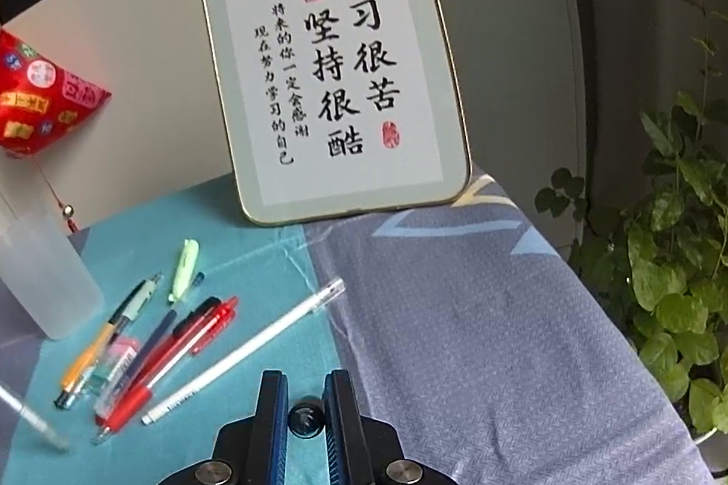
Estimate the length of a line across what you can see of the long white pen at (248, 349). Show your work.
Real size: about 15.8 cm
Edge pixels: (142, 424), (343, 282)
Size in the image = sqrt((343 - 142)^2 + (424 - 282)^2) = 246 px
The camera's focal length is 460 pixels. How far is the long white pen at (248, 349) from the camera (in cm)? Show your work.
Distance = focal length * real size / size in the image = 460 * 15.8 / 246 = 29.5 cm
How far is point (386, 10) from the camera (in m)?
0.309
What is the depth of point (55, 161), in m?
0.683
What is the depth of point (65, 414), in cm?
28.5
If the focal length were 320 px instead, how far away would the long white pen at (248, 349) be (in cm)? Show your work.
Distance = focal length * real size / size in the image = 320 * 15.8 / 246 = 20.6 cm
